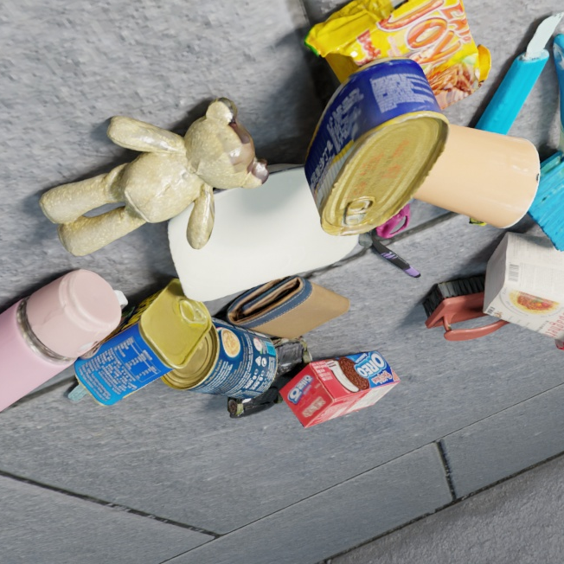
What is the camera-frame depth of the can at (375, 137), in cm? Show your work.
Edge pixels: (421, 67), (323, 230)
Real size parallel to the image plane ~ 13.0 cm
Size in pixels = sqrt((421 - 323)**2 + (230 - 67)**2) = 190 px
Focal length ~ 790 px
Distance = focal length * real size / size in pixels = 790 * 13.0 / 190 = 54.1 cm
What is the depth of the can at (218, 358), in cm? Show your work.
Edge pixels: (161, 378), (275, 377)
Real size parallel to the image plane ~ 11.5 cm
Size in pixels = sqrt((275 - 161)**2 + (378 - 377)**2) = 114 px
Distance = focal length * real size / size in pixels = 790 * 11.5 / 114 = 79.7 cm
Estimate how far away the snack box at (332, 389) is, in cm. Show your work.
Edge pixels: (284, 402), (390, 367)
Real size parallel to the image plane ~ 13.9 cm
Size in pixels = sqrt((390 - 284)**2 + (402 - 367)**2) = 112 px
Distance = focal length * real size / size in pixels = 790 * 13.9 / 112 = 98.0 cm
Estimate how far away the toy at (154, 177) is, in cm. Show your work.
Edge pixels: (40, 205), (267, 167)
Real size parallel to the image plane ~ 15.8 cm
Size in pixels = sqrt((267 - 40)**2 + (205 - 167)**2) = 230 px
Distance = focal length * real size / size in pixels = 790 * 15.8 / 230 = 54.3 cm
